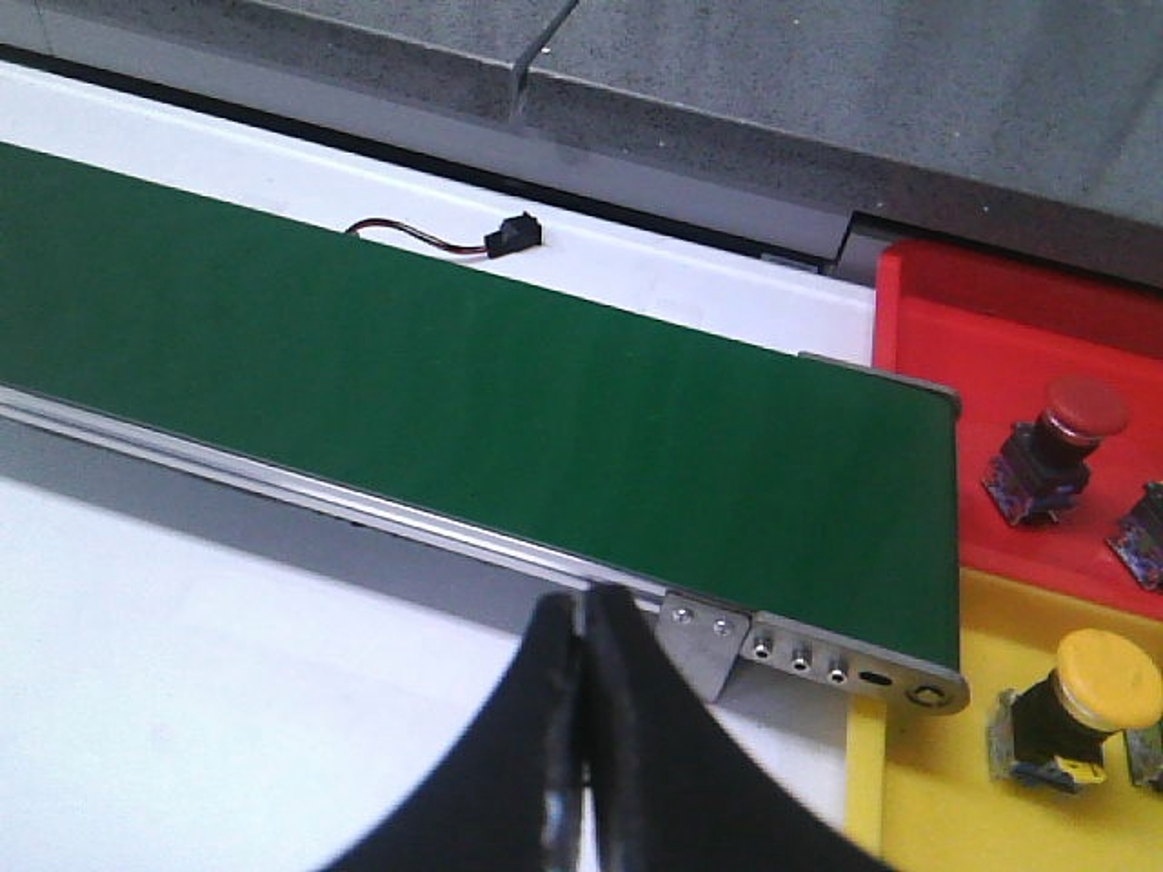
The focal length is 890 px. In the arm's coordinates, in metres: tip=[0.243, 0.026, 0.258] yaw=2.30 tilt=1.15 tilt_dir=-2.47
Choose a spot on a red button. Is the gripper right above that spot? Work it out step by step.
Red button: at (1087, 407)
Where the gripper would land: below the image
Offset right in the image ≈ 0.251 m
Offset up in the image ≈ 0.236 m
Image right, in the arm's axes = (cos(yaw), sin(yaw)) = (cos(2.30), sin(2.30)) = (-0.666, 0.746)
Image up, in the arm's axes = (-sin(yaw), cos(yaw)) = (-0.746, -0.666)
Move = offset right × image right + offset up × image up = 0.251 × (-0.666, 0.746) + 0.236 × (-0.746, -0.666) = (-0.343, 0.030) m
New position = tip + move = (0.243, 0.026) + (-0.343, 0.030) = (-0.100, 0.056) m
Length of the move = √((-0.343)² + 0.030²) = 0.344 m
Lined up (within 0.02 m)? 0.344 ≥ 0.02, so no
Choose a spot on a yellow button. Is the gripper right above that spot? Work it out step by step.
Yellow button: at (1109, 680)
Where the gripper would land: below the image
Offset right in the image ≈ 0.206 m
Offset up in the image ≈ 0.102 m
Image right, in the arm's axes = (cos(yaw), sin(yaw)) = (cos(2.30), sin(2.30)) = (-0.666, 0.746)
Image up, in the arm's axes = (-sin(yaw), cos(yaw)) = (-0.746, -0.666)
Move = offset right × image right + offset up × image up = 0.206 × (-0.666, 0.746) + 0.102 × (-0.746, -0.666) = (-0.213, 0.086) m
New position = tip + move = (0.243, 0.026) + (-0.213, 0.086) = (0.030, 0.112) m
Length of the move = √((-0.213)² + 0.086²) = 0.230 m
Lined up (within 0.02 m)? 0.230 ≥ 0.02, so no
